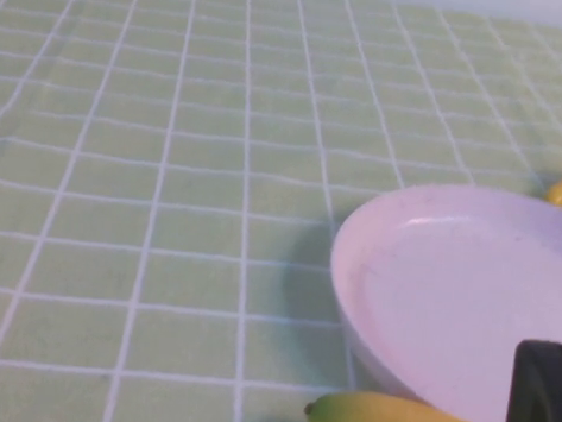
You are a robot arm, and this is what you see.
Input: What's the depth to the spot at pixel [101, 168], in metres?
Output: 0.398 metres.
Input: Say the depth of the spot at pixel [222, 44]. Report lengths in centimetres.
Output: 57.0 centimetres.
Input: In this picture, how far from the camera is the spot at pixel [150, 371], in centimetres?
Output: 28.4 centimetres.
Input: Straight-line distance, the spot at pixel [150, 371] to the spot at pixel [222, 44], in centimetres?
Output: 34.5 centimetres.
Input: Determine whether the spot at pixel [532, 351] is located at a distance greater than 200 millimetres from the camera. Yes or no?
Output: No.
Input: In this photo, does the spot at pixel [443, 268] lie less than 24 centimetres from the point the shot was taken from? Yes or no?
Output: No.
